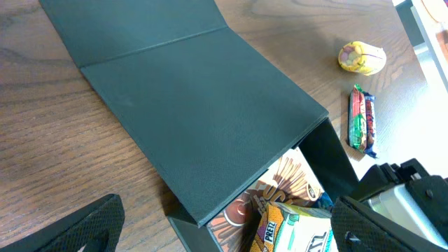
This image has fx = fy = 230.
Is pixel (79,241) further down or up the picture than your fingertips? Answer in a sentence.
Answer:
Pixel (79,241) is further down in the picture.
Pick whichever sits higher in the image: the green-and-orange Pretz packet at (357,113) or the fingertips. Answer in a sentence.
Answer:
In the image, the green-and-orange Pretz packet at (357,113) appears higher than the fingertips.
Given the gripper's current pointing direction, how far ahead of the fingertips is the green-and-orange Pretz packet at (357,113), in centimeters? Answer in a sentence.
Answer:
The approach depth from the fingertips to the green-and-orange Pretz packet at (357,113) is about 33.2 cm.
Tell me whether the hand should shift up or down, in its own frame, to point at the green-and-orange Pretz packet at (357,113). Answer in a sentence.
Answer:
For pointing at the green-and-orange Pretz packet at (357,113), the required vertical shift in gripper coordinates is down.
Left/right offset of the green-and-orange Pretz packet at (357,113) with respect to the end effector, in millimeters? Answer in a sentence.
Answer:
The sideways correction needed to align the end effector with the green-and-orange Pretz packet at (357,113) is 252 mm right.
